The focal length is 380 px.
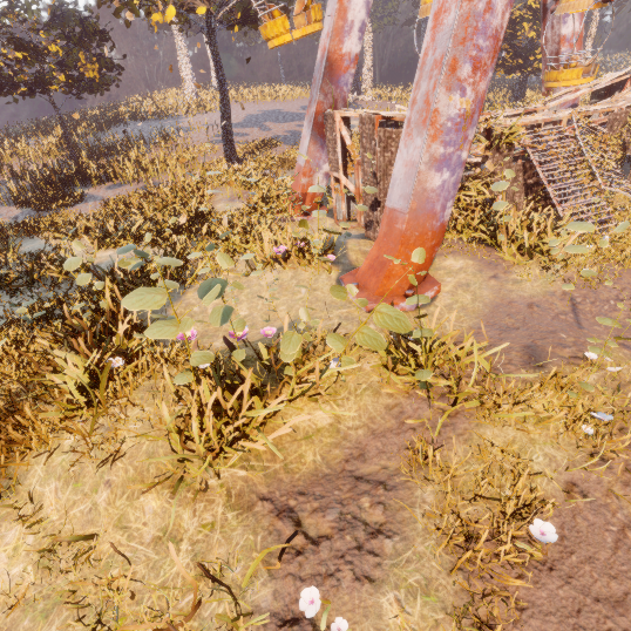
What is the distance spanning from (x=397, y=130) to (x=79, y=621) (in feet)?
37.9

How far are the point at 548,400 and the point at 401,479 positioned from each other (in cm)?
266

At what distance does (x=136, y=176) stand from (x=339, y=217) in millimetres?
13963

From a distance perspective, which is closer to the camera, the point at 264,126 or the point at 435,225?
the point at 435,225

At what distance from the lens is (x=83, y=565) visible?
5054mm

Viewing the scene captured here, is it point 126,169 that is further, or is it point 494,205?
point 126,169

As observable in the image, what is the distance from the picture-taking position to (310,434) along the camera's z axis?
6.40 m

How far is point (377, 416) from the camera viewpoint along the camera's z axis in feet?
21.3

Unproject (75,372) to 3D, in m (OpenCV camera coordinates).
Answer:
(-3.97, 0.94, 6.42)

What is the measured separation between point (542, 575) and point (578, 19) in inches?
849

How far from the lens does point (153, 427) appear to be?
5.77 metres

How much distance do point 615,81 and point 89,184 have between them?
90.3 ft

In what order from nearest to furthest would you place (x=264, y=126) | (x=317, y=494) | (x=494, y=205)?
(x=317, y=494) → (x=494, y=205) → (x=264, y=126)

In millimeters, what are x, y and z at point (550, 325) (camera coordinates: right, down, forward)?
(5084, 215, 7868)

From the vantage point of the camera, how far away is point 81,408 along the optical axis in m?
6.18

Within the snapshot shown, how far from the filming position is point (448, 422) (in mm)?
5850

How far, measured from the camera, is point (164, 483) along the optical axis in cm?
537

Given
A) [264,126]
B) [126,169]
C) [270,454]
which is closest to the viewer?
[270,454]

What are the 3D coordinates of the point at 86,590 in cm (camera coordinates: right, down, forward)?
(-282, 340, 478)

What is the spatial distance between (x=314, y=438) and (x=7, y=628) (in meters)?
4.31

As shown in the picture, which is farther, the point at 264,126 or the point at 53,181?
the point at 264,126

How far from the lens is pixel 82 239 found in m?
15.6

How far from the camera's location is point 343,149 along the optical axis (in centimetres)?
1426
